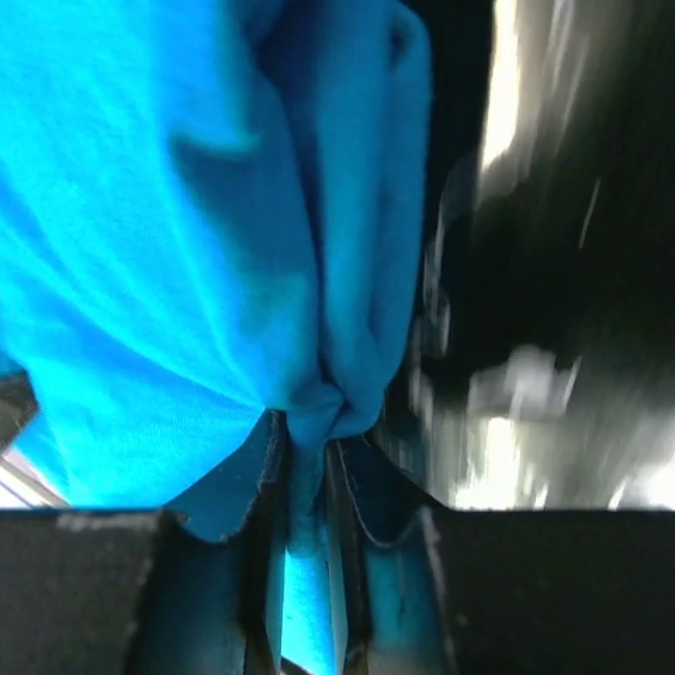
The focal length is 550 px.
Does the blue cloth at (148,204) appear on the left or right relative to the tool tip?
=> Left.
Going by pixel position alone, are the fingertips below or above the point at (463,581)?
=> Above.
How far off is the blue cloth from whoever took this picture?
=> 0.119 m.
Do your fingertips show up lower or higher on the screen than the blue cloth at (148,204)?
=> Lower.
